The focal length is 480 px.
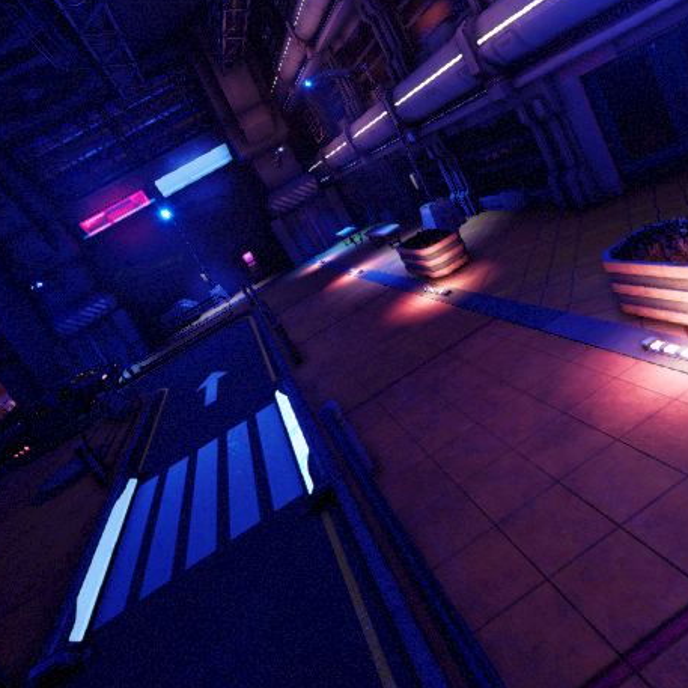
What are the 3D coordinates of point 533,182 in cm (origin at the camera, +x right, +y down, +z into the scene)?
(502, -435, 1271)

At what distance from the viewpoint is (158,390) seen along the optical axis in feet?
56.4

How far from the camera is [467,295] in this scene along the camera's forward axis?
31.7 ft

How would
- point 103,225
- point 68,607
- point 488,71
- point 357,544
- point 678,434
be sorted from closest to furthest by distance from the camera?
point 678,434, point 357,544, point 68,607, point 488,71, point 103,225

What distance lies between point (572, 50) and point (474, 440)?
24.7 feet

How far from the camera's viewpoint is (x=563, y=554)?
13.3 ft

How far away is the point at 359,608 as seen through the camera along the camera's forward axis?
15.8ft

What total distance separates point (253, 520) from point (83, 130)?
22777 millimetres

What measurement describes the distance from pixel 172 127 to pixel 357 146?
41.2 feet

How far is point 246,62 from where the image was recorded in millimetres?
22401

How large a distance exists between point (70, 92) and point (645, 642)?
24.2 meters

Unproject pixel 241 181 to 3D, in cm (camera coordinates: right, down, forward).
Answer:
(-616, -979, 2755)

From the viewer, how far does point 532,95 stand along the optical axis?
1014 cm

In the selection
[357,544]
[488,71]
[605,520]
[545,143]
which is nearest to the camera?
[605,520]

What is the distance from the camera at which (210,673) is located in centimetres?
505

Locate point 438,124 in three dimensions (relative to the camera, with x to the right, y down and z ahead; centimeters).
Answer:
(265, -624, 1312)

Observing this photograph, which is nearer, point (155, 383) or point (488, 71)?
point (488, 71)

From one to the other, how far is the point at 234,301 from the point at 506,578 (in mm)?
23685

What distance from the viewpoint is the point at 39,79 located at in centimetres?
1664

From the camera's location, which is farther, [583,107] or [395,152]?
[395,152]

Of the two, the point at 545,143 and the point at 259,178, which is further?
the point at 259,178

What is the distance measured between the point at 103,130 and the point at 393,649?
26.8 meters

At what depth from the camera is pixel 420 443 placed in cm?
624
